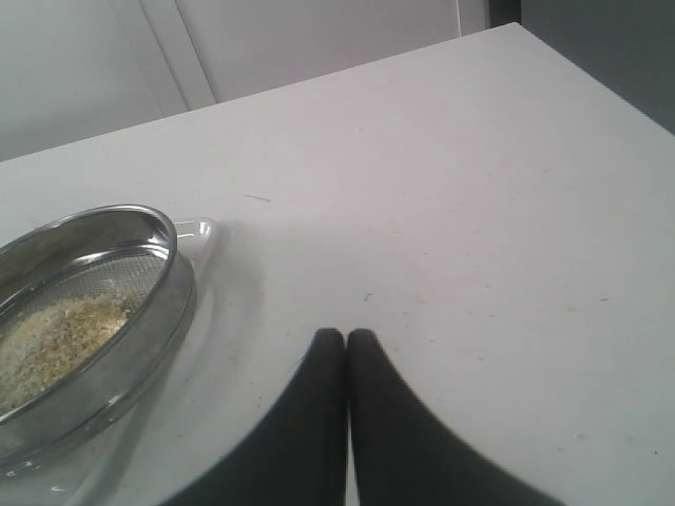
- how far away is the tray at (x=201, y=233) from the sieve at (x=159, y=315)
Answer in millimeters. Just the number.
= 145
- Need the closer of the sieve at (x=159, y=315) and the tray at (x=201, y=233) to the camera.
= sieve
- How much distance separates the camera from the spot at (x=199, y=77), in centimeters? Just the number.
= 100.0
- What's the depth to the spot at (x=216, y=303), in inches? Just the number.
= 15.3
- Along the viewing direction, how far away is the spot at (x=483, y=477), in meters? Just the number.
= 0.062
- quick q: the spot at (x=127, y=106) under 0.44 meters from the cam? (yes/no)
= No.
